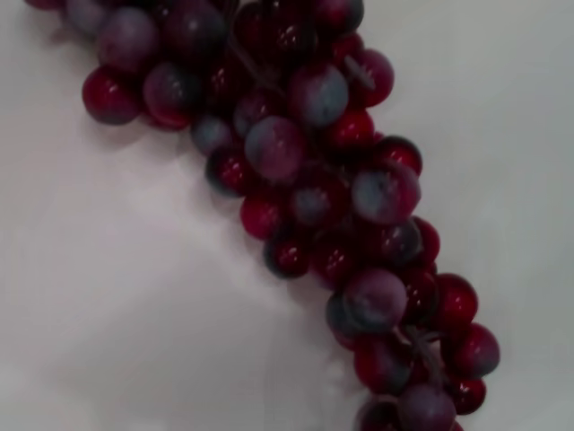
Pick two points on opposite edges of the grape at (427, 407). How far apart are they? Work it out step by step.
True span ≈ 1.7 cm
Edges: (398, 407), (454, 407)
Span in pixels = 454 − 398 = 56 px
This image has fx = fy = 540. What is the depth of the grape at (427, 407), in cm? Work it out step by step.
Distance = focal length × true span ÷ span in pixels = 540 × 1.7 ÷ 56 = 16.4 cm
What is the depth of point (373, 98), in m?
0.167
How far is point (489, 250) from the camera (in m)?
0.212
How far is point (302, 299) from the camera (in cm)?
19.5
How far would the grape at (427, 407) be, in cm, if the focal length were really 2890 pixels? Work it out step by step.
Distance = focal length × true span ÷ span in pixels = 2890 × 1.7 ÷ 56 = 87.7 cm
